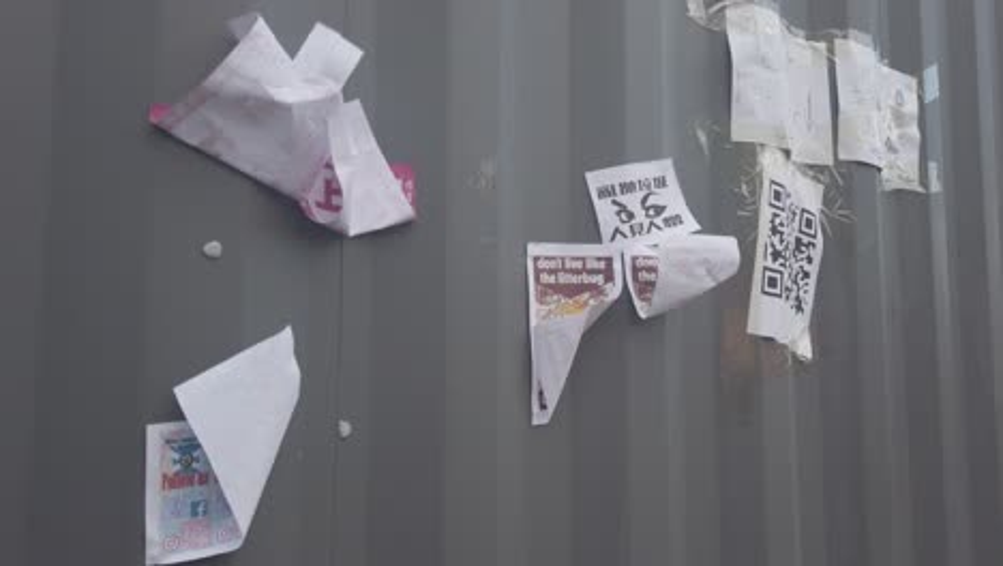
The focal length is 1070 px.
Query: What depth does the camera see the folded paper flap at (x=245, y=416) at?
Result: 1.25 meters
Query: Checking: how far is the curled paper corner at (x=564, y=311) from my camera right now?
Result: 1.48 meters
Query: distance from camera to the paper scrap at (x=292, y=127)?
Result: 1.29 meters
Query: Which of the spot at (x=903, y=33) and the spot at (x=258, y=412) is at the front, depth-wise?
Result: the spot at (x=258, y=412)
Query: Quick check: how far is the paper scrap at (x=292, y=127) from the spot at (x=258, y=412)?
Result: 0.34 meters
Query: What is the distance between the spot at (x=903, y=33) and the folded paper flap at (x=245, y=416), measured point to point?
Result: 1.43 meters
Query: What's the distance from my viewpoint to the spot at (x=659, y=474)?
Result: 1.56 meters
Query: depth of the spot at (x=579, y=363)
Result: 1.52 meters
